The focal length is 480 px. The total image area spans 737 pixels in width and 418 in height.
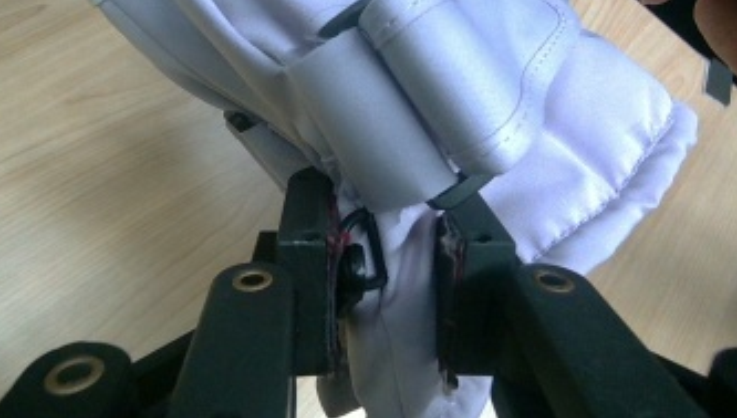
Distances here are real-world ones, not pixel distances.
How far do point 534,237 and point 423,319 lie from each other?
3.4 centimetres

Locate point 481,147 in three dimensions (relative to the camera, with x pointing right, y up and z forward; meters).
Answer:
(0.017, 0.010, 0.076)

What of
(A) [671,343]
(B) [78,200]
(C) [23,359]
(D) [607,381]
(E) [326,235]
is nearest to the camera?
(D) [607,381]

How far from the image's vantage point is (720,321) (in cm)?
30.6

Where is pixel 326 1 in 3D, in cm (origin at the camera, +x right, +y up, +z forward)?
(-0.7, 3.5, 7.8)

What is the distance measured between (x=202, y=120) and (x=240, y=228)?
0.207ft

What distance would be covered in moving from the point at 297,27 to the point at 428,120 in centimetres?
2.7

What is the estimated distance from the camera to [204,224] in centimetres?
22.5

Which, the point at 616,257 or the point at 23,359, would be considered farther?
the point at 616,257

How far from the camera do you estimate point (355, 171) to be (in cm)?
8.0

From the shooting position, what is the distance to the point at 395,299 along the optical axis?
8.9 centimetres

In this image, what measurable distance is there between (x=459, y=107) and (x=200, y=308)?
17.4cm

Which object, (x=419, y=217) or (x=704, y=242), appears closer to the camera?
(x=419, y=217)

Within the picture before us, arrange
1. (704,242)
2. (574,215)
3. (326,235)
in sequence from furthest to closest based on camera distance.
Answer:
1. (704,242)
2. (574,215)
3. (326,235)

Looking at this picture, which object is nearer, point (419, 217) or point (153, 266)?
point (419, 217)

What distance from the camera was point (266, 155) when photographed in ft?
0.353

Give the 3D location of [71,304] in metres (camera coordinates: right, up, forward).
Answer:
(-0.125, -0.040, 0.194)

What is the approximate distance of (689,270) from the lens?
1.029ft

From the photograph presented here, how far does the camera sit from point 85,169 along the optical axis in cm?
21.6

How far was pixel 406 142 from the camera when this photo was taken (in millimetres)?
77

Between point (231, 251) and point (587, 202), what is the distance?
16.2 centimetres

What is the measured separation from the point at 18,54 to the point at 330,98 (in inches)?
9.25

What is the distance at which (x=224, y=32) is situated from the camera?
7.9 cm
